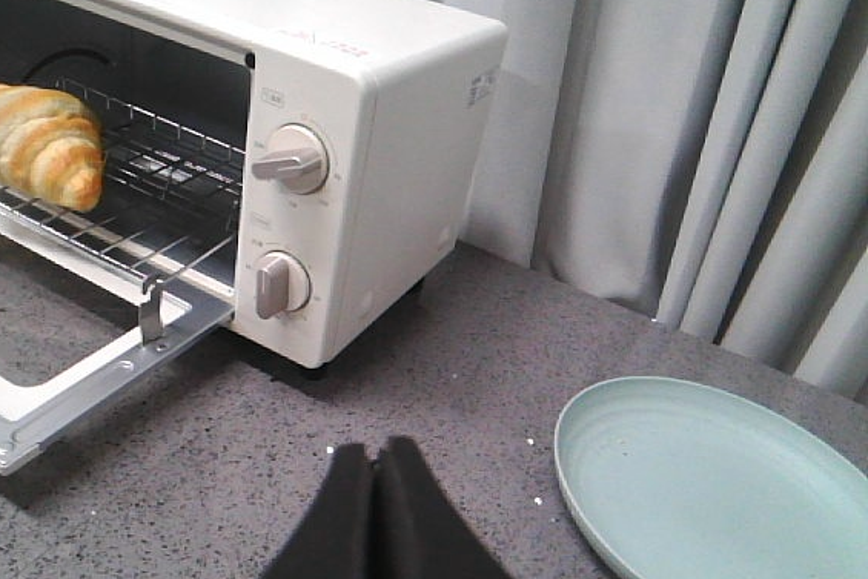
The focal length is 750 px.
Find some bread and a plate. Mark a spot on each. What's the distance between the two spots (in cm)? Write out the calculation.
Bread: pixel (29, 138), depth ≈ 45.7 cm
Plate: pixel (730, 516), depth ≈ 44.4 cm
Difference in the image plane ≈ 47.2 cm
Depth difference = 45.7 − 44.4 = 1.3 cm
Total distance = √(difference in the image plane² + depth difference²) = √(47.2² + 1.3²) = 47.2 cm
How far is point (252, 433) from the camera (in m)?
0.438
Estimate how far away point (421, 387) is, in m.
0.505
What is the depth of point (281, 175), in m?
0.393
